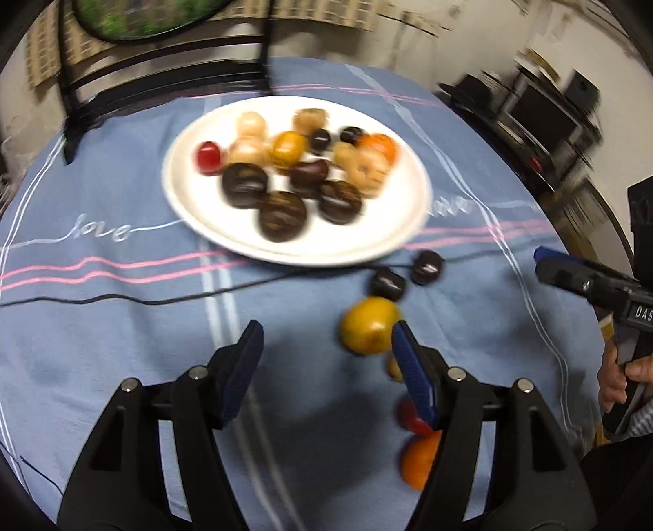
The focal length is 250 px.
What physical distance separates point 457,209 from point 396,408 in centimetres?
22.9

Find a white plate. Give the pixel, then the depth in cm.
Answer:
[221,221], 18.5 cm

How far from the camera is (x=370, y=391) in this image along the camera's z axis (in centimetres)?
15.2

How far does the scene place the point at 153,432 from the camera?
0.052 meters

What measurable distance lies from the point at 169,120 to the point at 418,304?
37.8 centimetres

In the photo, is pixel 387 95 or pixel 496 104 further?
pixel 496 104

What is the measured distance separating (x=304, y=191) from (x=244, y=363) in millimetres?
155

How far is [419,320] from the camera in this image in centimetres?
18.7

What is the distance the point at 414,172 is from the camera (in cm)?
24.6

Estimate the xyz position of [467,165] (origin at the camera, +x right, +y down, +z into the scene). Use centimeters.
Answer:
(21.8, -14.5, 32.5)

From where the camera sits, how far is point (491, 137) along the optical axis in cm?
83.6

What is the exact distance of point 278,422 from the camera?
0.426 ft

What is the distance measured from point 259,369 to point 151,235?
14.3cm

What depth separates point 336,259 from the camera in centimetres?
15.8

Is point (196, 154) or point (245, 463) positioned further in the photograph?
point (196, 154)

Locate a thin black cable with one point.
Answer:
(163, 302)

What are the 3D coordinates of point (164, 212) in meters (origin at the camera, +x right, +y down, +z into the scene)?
(-0.145, -0.042, 0.190)

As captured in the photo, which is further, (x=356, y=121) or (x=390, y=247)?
(x=356, y=121)

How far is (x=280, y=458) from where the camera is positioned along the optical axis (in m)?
0.115
